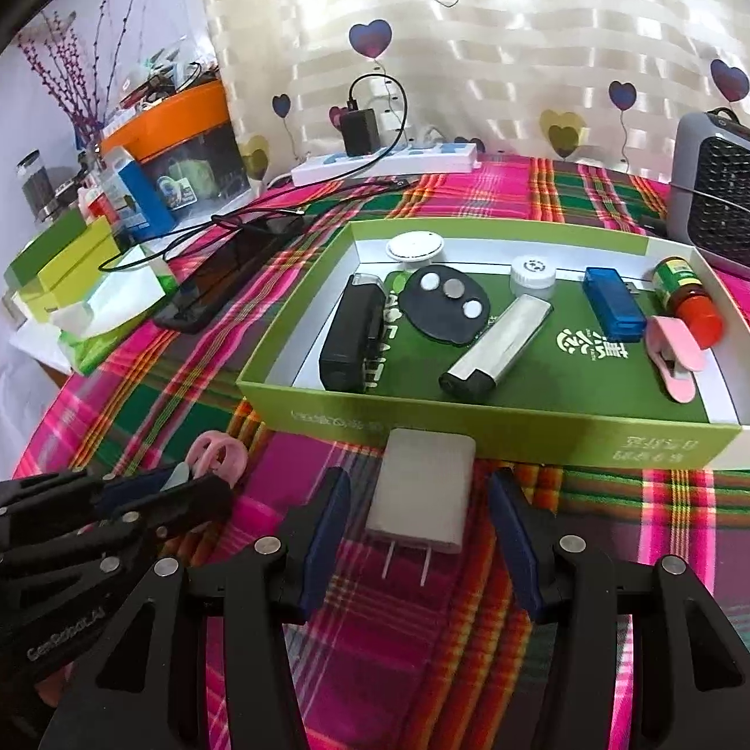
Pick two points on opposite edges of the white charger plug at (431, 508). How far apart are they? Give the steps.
Physical size ≈ 3.2 cm
Edges: (371, 499), (467, 514)
Apparent size = √((467 - 371)² + (514 - 499)²) = 97 px
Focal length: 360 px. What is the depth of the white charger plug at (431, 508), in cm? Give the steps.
Distance from the camera = focal length · physical size / apparent size = 360 · 3.2 / 97 = 11.9 cm
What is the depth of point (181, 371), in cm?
20.1
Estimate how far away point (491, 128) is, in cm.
40.3
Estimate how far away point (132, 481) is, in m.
0.112
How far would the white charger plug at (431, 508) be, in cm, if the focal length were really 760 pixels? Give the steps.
Distance from the camera = focal length · physical size / apparent size = 760 · 3.2 / 97 = 25.1 cm
